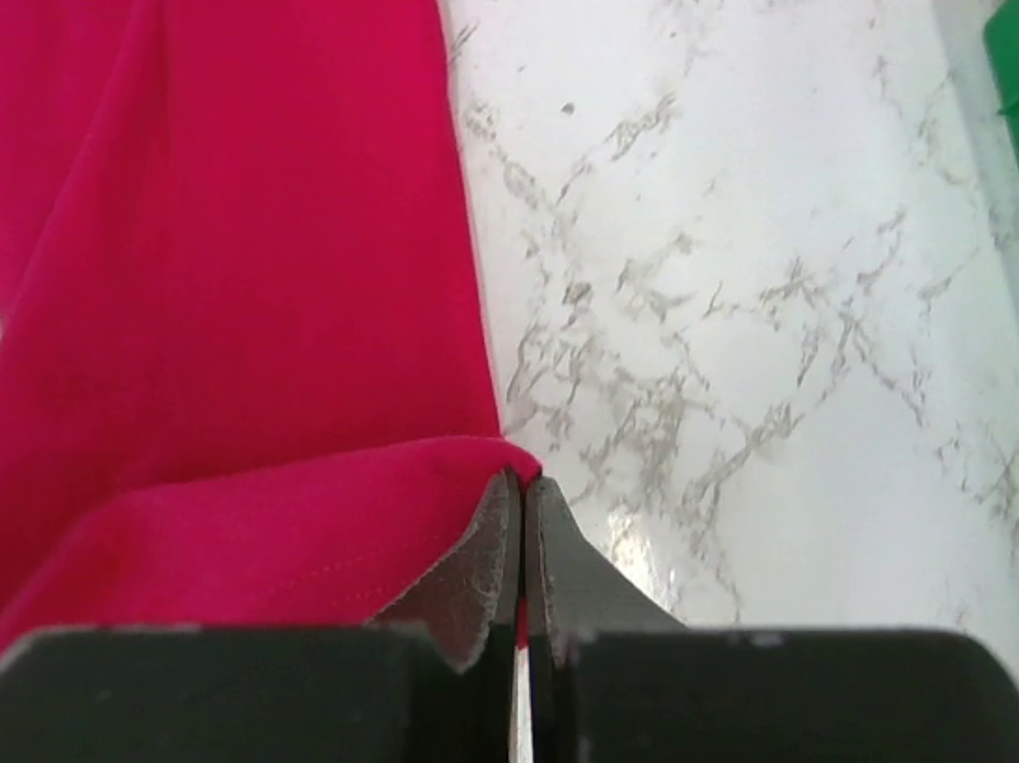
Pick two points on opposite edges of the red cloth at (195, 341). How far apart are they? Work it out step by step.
Actual size ≈ 18.2 cm
Edges: (0, 341), (483, 341)
Size in pixels = 483 - 0 = 483 px
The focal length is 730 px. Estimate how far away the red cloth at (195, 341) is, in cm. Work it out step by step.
Depth = focal length * actual size / size in pixels = 730 * 18.2 / 483 = 27.5 cm
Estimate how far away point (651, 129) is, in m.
0.312
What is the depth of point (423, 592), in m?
0.089
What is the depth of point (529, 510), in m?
0.124
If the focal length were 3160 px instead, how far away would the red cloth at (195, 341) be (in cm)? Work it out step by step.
Depth = focal length * actual size / size in pixels = 3160 * 18.2 / 483 = 119.1 cm
